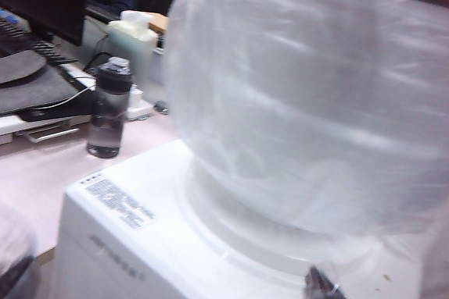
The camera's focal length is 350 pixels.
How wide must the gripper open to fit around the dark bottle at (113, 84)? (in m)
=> 0.066m
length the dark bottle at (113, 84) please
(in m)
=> 0.212m
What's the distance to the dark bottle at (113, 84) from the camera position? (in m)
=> 0.696m
